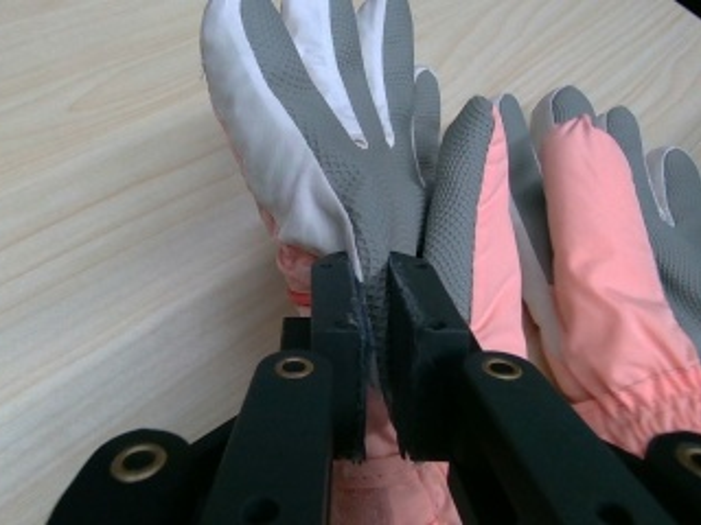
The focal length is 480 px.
Give the depth of pixel (x=174, y=329) relative to the camera.
1: 10.7cm
2: 42.2cm
3: 26.8cm
4: 17.0cm
4
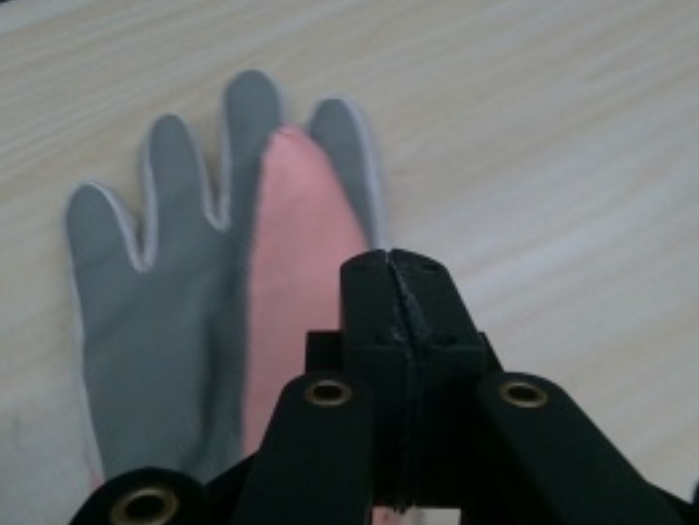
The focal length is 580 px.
Give the depth of pixel (x=384, y=389) relative to the camera.
1: 4.8cm
2: 8.1cm
2
